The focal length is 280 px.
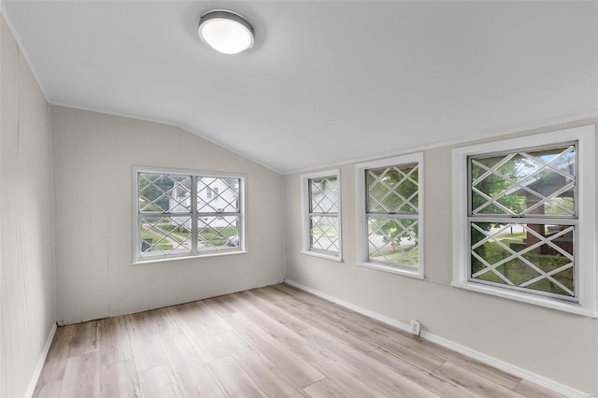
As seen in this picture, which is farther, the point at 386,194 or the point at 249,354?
the point at 386,194

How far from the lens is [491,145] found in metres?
2.39

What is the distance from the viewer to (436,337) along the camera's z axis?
2719 millimetres

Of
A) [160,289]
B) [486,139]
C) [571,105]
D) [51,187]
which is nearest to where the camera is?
[571,105]

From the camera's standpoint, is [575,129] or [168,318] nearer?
[575,129]

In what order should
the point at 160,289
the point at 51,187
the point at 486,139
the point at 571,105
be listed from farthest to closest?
the point at 160,289 > the point at 51,187 > the point at 486,139 > the point at 571,105

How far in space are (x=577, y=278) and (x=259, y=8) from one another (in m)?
2.87

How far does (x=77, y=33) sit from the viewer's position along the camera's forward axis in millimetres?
1991

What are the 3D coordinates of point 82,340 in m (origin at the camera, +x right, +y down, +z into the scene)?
(-2.22, 1.45, 2.85)

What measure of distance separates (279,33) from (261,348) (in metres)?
2.70

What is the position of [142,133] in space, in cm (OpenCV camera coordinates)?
(-208, -87, 369)

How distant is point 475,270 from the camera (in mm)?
2611

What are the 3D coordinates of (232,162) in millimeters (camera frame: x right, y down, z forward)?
(-1054, -582, 4383)

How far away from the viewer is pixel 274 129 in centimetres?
336

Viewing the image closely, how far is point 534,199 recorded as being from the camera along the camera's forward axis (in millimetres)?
2271

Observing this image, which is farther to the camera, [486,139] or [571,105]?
[486,139]

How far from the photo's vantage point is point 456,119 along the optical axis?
234 centimetres

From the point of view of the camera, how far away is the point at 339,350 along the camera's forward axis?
262 cm

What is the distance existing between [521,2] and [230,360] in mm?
3144

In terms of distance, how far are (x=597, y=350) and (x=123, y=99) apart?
4.68m

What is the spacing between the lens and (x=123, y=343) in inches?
110

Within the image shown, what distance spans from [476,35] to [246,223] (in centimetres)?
371

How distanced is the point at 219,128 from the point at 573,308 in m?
3.87
